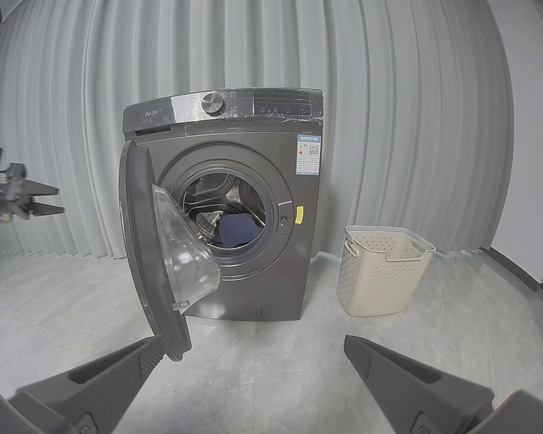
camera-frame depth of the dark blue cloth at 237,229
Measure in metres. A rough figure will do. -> 0.73 metres
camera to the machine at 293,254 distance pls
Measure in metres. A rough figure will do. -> 0.64 metres
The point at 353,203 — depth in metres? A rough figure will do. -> 1.18 metres
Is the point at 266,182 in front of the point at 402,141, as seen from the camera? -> yes
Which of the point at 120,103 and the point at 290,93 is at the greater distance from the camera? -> the point at 120,103
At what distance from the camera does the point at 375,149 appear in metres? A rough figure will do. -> 1.08 metres
